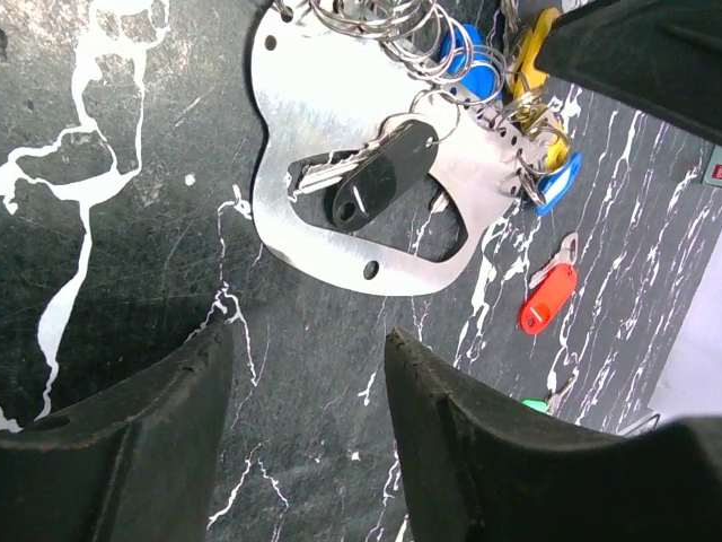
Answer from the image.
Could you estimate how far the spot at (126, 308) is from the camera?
roughly 4.8 in
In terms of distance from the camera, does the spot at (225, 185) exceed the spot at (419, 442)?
yes
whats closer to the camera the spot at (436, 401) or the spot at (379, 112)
the spot at (436, 401)
